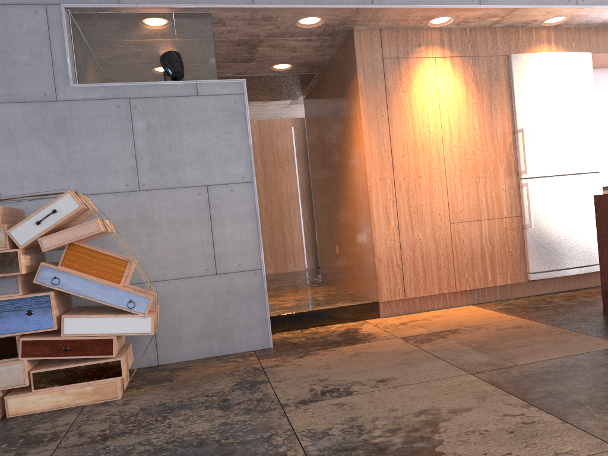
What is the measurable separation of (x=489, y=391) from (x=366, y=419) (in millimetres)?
689

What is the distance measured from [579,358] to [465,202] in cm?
230

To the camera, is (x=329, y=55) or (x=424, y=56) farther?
(x=329, y=55)

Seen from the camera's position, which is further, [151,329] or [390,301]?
[390,301]

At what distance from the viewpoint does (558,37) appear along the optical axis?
5392mm

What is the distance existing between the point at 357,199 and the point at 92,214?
2546 mm

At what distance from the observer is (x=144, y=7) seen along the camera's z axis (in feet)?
13.0

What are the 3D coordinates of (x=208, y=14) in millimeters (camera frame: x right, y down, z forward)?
(-938, -1789, 4183)

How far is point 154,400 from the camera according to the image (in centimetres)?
313

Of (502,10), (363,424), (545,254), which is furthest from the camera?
(545,254)

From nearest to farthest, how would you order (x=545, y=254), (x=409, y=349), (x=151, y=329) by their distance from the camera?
(x=151, y=329) → (x=409, y=349) → (x=545, y=254)

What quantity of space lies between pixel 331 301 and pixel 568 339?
2346mm

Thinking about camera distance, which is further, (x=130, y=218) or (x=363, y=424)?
(x=130, y=218)

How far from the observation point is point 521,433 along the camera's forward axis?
7.15 feet

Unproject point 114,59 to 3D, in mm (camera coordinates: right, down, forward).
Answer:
(-1617, -1374, 4017)

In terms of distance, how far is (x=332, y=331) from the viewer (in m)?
4.60

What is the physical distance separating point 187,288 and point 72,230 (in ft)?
3.65

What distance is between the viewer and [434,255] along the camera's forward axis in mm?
5075

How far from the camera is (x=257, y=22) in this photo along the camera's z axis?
449 cm

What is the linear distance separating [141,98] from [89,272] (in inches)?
57.3

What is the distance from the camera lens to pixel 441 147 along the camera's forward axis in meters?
5.09

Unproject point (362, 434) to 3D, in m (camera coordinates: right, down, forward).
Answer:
(0.16, 0.86, 2.33)

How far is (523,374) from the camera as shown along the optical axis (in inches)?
116
